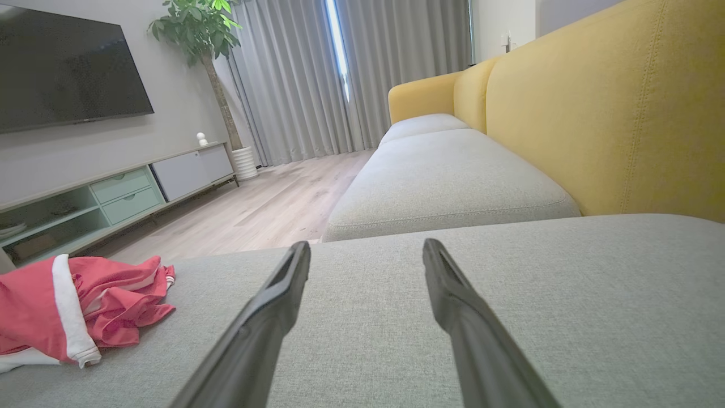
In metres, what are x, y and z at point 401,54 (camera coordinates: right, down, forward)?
(0.432, -1.951, 3.125)

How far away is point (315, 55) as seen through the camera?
10.775ft

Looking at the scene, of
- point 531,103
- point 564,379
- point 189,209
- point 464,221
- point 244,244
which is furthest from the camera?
point 189,209

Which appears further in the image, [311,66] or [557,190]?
[311,66]

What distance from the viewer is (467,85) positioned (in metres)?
1.746

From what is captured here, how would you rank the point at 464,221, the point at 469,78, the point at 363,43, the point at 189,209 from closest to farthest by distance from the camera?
the point at 464,221
the point at 469,78
the point at 189,209
the point at 363,43

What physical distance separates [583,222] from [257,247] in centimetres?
135.2

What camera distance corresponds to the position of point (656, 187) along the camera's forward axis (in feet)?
1.472

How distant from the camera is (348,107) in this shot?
3.465 metres

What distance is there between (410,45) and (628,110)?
321.0cm

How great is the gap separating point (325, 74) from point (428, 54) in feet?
3.970

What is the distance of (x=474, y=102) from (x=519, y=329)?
160.2cm

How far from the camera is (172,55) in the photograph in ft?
8.757

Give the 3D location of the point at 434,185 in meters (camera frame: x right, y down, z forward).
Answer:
(0.170, -0.098, 0.665)

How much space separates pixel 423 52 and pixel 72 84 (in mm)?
3095

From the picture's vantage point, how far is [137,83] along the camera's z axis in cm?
223.4

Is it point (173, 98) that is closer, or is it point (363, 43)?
point (173, 98)

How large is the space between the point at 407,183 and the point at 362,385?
56.4 centimetres

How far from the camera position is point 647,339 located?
20.0 cm

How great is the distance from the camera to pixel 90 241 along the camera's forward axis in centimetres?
163.4

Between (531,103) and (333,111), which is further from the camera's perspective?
(333,111)

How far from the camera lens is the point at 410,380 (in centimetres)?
20.7

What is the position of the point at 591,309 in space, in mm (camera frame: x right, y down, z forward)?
(198, 71, 236)
